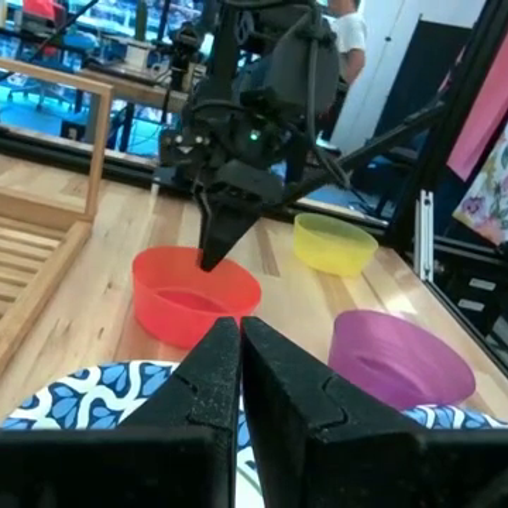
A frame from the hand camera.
Q1. What horizontal direction, left or right, takes the red plastic bowl near <186, 311> to the purple bowl near <394, 360> in this picture?
A1. Right.

Q2. Would going 200 mm forward take the gripper's fingertips beyond the purple bowl near <394, 360>? Write 1 for yes and 0 for no.
A2. 0

Q3. In the direction the gripper is pointing, would moving 600 mm take the fingertips beyond the red plastic bowl near <186, 311>? Write 1 for yes and 0 for no.
A3. 1

